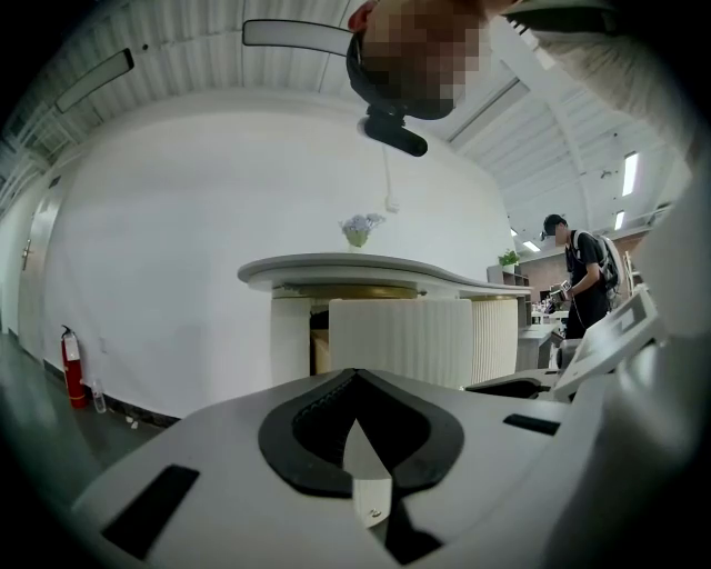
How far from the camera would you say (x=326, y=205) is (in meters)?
0.874

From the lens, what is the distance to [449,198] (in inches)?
51.11

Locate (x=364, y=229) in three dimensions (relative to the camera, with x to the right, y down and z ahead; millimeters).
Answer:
(31, -223, 655)

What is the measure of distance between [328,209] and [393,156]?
2.682 feet

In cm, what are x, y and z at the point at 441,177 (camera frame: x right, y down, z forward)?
(79.3, -101.5, 132.4)

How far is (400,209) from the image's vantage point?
105.6cm

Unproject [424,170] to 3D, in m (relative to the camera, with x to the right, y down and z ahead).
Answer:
(0.594, -1.005, 1.249)

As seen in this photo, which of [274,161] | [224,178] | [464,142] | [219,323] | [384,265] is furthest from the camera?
[464,142]

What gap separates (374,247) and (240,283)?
0.718 m

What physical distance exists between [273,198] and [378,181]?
68.3 centimetres

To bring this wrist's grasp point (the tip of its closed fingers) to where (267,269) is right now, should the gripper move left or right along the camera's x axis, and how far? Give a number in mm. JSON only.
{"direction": "left", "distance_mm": 141}

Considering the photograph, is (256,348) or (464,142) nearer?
(256,348)

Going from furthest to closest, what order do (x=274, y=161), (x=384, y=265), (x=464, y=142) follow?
(x=464, y=142), (x=274, y=161), (x=384, y=265)

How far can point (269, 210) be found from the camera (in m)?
0.763

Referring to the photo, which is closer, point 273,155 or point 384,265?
point 384,265

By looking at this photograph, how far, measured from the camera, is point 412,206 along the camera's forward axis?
43.52 inches

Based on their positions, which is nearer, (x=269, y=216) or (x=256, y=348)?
(x=256, y=348)

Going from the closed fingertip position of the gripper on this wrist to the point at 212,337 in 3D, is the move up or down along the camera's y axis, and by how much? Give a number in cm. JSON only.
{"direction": "down", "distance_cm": 18.3}

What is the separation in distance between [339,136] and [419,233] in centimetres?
93.8

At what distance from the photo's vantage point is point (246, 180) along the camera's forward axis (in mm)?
734

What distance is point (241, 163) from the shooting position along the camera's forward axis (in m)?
0.732

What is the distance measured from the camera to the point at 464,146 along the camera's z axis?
1.405 m

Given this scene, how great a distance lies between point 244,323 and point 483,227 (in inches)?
83.75

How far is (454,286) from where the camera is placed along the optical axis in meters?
0.357

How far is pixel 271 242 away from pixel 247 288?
24.5 centimetres

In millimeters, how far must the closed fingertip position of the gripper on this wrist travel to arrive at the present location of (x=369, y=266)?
141

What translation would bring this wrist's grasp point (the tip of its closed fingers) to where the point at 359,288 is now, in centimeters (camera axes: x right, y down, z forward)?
(-0.4, -4.7, 18.8)
